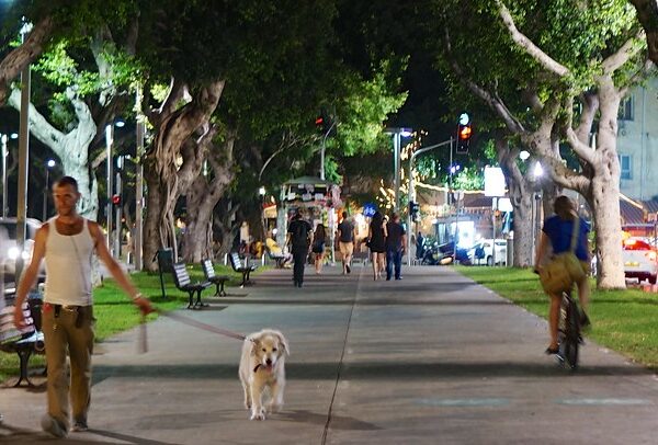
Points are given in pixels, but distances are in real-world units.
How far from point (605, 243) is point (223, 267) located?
1726 cm

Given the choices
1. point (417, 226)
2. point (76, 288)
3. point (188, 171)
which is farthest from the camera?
point (417, 226)

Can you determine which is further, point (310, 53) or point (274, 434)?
point (310, 53)

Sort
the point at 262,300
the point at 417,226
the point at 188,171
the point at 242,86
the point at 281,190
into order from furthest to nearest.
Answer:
the point at 417,226
the point at 281,190
the point at 188,171
the point at 242,86
the point at 262,300

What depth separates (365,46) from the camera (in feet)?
115

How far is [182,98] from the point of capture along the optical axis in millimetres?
35312

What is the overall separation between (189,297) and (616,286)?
9533mm

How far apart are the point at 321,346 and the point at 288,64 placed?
61.5ft

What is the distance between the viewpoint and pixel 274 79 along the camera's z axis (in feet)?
112

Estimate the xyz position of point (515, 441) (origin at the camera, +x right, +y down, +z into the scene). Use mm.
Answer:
(1330, 1556, 8969)

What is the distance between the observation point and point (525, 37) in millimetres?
26047

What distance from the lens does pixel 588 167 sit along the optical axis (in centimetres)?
2811

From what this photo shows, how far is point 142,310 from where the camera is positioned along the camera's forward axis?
9.06 metres

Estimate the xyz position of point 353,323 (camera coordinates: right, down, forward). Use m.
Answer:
(0.37, 1.52, 18.86)

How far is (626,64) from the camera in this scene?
28109mm

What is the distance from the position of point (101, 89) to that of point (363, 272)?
42.6ft

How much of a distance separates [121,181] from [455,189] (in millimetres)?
18607

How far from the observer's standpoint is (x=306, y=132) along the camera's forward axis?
48656 millimetres

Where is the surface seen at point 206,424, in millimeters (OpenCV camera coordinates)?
(-944, 1562, 9734)

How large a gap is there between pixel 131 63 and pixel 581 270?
15.1 m

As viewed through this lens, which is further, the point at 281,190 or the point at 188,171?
the point at 281,190

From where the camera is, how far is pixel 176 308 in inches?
878

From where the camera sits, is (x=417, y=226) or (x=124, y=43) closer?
(x=124, y=43)
